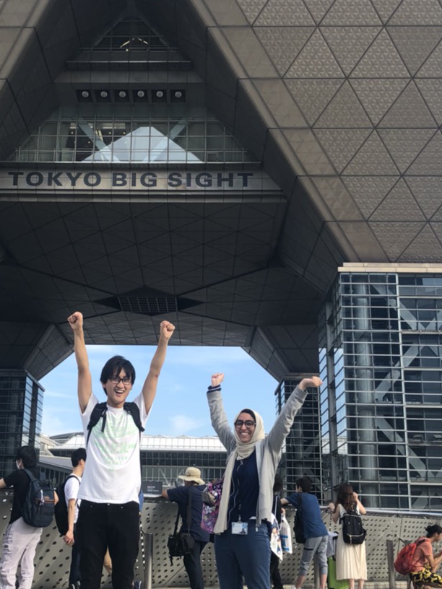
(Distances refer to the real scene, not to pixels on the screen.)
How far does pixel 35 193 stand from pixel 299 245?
11.8 meters

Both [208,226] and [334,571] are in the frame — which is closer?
[334,571]

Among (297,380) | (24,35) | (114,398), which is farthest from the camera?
(297,380)

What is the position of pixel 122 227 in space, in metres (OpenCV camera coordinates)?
(-4.52, -3.06, 37.32)

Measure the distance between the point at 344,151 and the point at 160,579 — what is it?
21.1 metres

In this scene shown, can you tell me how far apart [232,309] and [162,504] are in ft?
124

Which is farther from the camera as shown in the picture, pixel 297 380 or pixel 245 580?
pixel 297 380

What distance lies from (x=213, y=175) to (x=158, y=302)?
1494 cm

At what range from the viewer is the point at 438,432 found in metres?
33.7

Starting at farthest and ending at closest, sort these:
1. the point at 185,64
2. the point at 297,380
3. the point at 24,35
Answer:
the point at 297,380
the point at 185,64
the point at 24,35

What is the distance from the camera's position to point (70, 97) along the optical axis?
35.3m

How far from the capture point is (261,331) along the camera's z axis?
54135 millimetres

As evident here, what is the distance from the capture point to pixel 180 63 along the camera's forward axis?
34.6 m

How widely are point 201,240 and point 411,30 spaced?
1385 cm

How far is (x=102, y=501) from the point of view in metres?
5.81

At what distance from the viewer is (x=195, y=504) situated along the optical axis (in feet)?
38.0

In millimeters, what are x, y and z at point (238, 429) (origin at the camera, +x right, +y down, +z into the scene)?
(134, 1057, 6435)

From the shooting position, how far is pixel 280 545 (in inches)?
381

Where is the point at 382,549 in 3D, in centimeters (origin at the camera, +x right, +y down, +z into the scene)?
(324, 516, 1690)

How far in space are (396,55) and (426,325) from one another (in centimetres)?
1112

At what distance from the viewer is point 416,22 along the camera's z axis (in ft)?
96.6

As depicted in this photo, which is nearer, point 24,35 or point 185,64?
point 24,35

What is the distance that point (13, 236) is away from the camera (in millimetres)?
37688
